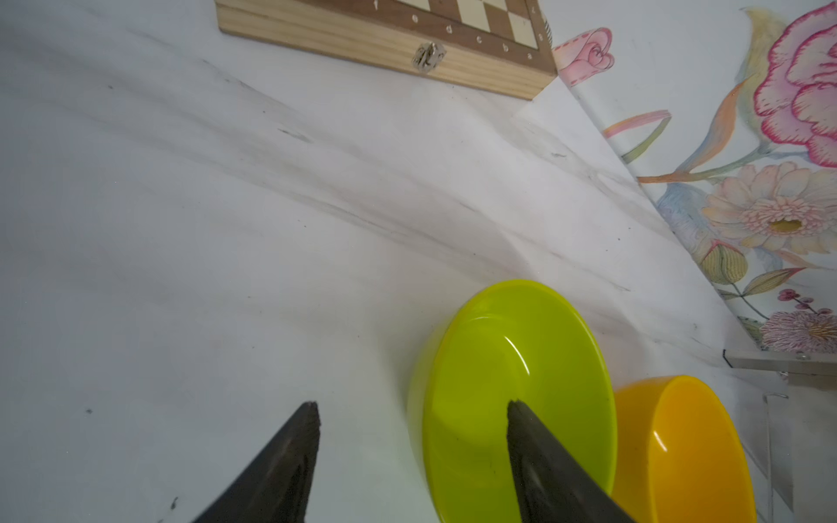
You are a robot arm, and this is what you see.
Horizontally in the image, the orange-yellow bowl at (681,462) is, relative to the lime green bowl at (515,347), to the right.
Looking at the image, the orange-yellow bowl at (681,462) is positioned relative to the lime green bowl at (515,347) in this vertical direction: down.
